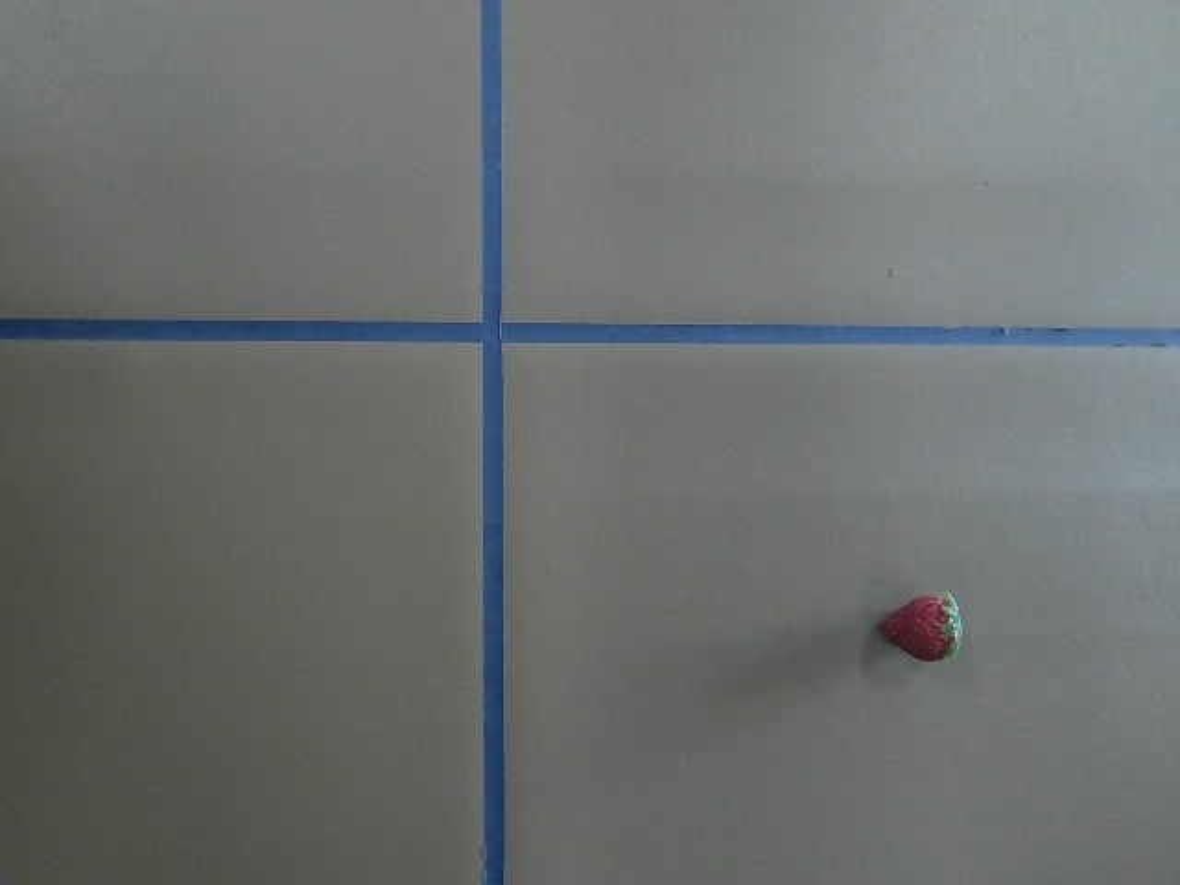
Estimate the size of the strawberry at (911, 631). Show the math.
Physical span ≈ 3.6 cm
Endpoints: (886, 637), (959, 621)
Span in the image = √((959 - 886)² + (637 - 621)²) = 75 px
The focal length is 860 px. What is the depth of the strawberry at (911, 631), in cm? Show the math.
Depth = focal length × physical span / span in the image = 860 × 3.6 / 75 = 41.3 cm
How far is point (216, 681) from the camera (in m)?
0.41
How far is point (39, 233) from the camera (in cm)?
41.1
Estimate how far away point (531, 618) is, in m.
0.42
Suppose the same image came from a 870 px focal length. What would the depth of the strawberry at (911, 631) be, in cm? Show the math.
Depth = focal length × physical span / span in the image = 870 × 3.6 / 75 = 41.8 cm
